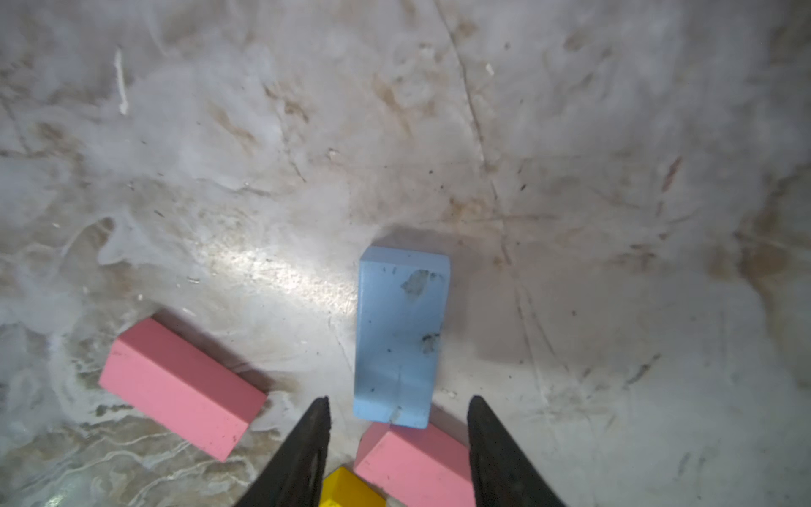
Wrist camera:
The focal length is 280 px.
Query: Is the robot's tool lined up with the blue block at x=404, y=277, allowing 1.8 centimetres of error?
Result: No
Query: What advance is still needed to bring the fingertips level with the pink brick at x=164, y=377?
Result: 1.7 centimetres
Query: Determine the axial distance between the fingertips and the blue block.
Result: 1.4 centimetres
